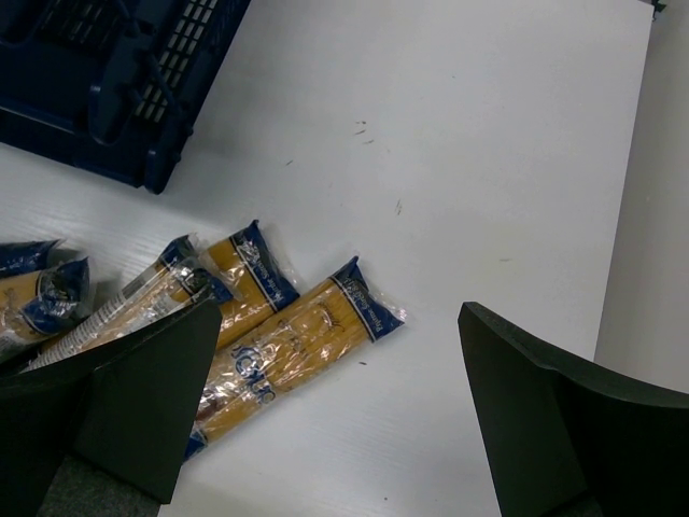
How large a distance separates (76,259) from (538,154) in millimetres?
478

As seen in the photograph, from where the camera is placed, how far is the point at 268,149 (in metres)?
0.426

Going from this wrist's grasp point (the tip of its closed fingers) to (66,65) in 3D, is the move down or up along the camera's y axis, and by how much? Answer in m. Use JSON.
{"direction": "up", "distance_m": 0.150}

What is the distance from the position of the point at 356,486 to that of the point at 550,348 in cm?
33.6

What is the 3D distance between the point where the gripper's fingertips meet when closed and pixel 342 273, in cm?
22.9

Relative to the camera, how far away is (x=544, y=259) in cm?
44.0

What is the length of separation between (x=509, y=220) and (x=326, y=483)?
0.312 meters

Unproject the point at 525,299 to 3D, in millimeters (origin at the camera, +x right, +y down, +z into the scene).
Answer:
(175, 45, 429)

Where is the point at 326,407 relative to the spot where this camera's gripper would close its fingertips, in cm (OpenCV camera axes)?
(-1.9, 12.0, 23.6)

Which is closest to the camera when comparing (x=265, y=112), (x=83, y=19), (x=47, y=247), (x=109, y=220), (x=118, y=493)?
(x=118, y=493)

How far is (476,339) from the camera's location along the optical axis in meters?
0.130

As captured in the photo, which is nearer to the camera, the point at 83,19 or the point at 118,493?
the point at 118,493

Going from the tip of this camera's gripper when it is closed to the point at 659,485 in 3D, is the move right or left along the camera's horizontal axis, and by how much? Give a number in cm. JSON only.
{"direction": "right", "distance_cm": 4.7}

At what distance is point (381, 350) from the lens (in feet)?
1.315

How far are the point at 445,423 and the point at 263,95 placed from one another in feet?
1.223

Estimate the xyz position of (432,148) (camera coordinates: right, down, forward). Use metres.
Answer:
(0.083, -0.114, 0.449)

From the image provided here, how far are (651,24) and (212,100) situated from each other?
1.904ft

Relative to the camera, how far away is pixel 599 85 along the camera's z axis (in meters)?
0.491

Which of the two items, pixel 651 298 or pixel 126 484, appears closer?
pixel 126 484

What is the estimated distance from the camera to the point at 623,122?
0.485 meters

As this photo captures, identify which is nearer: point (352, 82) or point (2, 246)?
point (2, 246)

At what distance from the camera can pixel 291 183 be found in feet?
1.382

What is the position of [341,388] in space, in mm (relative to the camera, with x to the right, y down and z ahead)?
(-11, 123, 390)

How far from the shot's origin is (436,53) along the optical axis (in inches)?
18.59

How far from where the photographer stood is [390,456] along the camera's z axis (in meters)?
0.384

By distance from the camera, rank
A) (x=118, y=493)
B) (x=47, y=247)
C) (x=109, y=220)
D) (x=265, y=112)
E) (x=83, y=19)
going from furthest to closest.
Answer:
(x=265, y=112)
(x=109, y=220)
(x=47, y=247)
(x=83, y=19)
(x=118, y=493)

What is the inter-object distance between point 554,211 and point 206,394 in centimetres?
38.9
